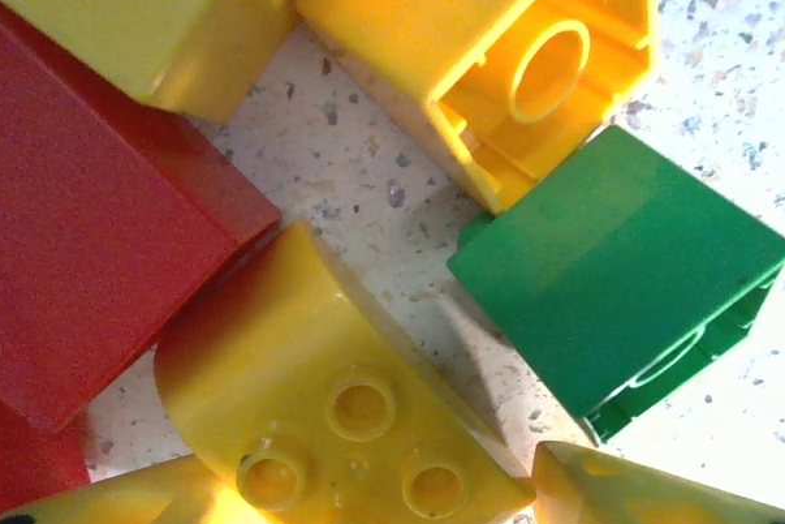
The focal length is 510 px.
Input: From the camera's spot, on which side of the yellow lego at pixel column 293, row 385 should I tell someone to look for the green lego at pixel column 622, row 275, left or right?
Output: right
Input: If you listed the objects in the order a Hebrew reader scans a line, which comes last, the green lego at pixel column 622, row 275 or the yellow lego at pixel column 293, row 385?
Output: the yellow lego
